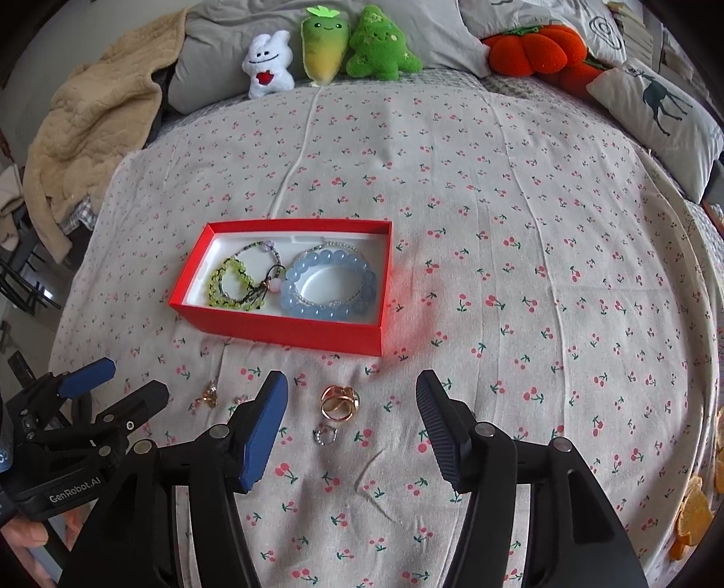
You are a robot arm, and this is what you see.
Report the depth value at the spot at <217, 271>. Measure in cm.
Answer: 23.1 cm.
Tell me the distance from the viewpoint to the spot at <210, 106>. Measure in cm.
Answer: 59.7 cm.
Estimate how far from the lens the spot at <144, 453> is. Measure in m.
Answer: 0.057 m.
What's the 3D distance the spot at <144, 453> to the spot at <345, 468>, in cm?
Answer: 15.0 cm.
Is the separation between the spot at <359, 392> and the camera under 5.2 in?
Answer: No.
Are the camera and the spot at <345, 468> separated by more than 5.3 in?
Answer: Yes.
